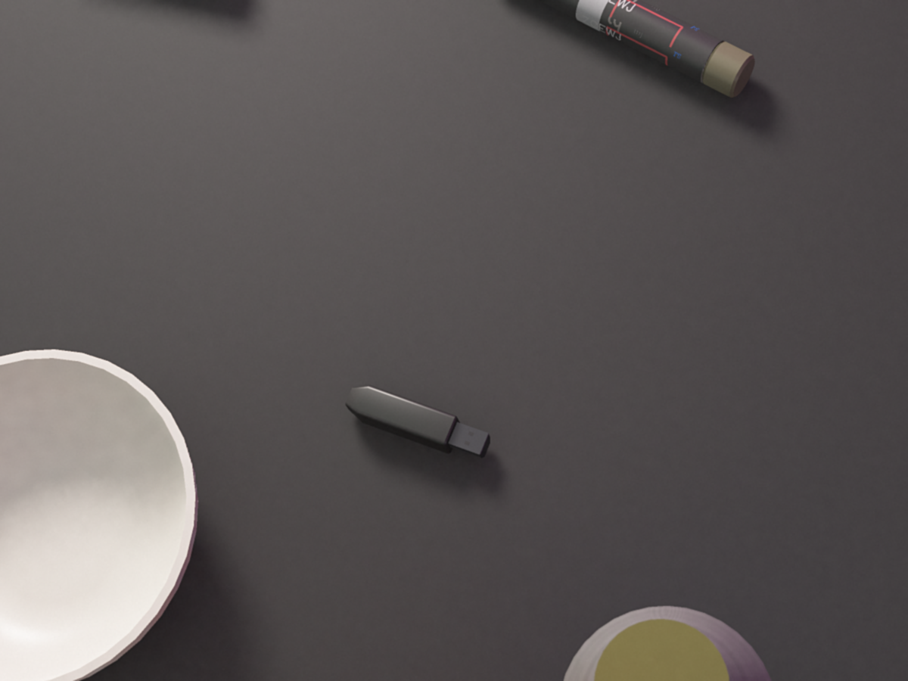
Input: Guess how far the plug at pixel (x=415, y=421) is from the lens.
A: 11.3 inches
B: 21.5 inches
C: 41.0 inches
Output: B
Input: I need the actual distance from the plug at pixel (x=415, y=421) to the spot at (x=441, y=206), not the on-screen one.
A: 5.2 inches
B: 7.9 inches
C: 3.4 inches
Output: C
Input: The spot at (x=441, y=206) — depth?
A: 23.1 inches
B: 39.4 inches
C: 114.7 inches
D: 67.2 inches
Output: A
